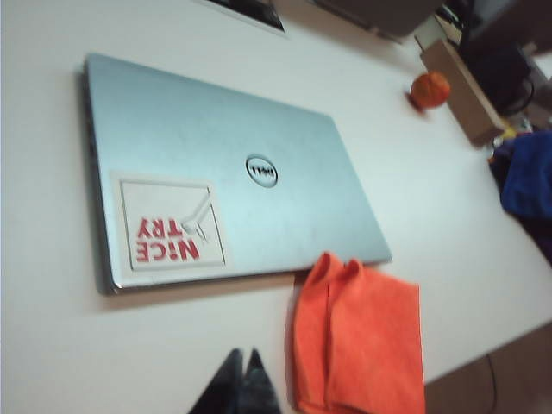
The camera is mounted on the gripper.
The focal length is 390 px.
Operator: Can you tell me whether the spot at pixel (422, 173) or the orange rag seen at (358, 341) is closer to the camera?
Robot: Of the spot at pixel (422, 173) and the orange rag seen at (358, 341), the lower depth value goes to the orange rag seen at (358, 341).
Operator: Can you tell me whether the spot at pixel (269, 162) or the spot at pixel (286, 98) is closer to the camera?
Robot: Of the spot at pixel (269, 162) and the spot at pixel (286, 98), the lower depth value goes to the spot at pixel (269, 162).
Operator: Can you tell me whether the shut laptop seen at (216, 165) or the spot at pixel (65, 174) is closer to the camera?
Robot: Of the shut laptop seen at (216, 165) and the spot at pixel (65, 174), the lower depth value goes to the spot at pixel (65, 174).
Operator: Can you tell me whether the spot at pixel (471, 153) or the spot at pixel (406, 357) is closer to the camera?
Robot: Of the spot at pixel (471, 153) and the spot at pixel (406, 357), the lower depth value goes to the spot at pixel (406, 357).
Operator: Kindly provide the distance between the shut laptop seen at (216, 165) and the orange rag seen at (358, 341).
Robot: A straight line from the shut laptop seen at (216, 165) to the orange rag seen at (358, 341) would be 218 millimetres long.
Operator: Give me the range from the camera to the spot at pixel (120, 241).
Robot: The depth at the spot at pixel (120, 241) is 285 millimetres.
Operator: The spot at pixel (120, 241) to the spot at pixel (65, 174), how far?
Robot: The actual distance between the spot at pixel (120, 241) and the spot at pixel (65, 174) is close to 77 millimetres.
